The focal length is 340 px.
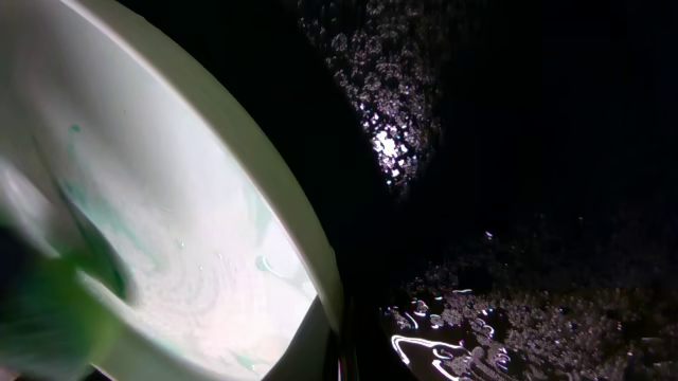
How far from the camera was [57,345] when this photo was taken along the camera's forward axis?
0.547 feet

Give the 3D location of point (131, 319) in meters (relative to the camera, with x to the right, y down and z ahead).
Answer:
(-0.103, 0.065, 0.171)

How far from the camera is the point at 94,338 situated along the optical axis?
0.558ft

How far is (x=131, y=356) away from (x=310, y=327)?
14.9 centimetres

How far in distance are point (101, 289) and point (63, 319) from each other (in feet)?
0.070

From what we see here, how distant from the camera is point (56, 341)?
0.547 feet

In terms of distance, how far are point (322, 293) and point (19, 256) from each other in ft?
0.579

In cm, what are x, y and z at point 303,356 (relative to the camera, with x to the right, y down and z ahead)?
(-0.6, 3.0, 6.1)

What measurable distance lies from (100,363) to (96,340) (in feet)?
0.037

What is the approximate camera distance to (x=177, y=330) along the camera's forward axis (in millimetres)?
159

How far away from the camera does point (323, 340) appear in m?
0.067

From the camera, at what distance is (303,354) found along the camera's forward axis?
0.061 metres

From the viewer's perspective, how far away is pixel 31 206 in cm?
16.0

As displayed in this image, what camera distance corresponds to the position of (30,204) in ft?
0.522

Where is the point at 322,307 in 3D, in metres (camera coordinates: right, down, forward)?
(-0.003, 0.027, 0.078)

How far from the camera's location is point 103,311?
173 mm
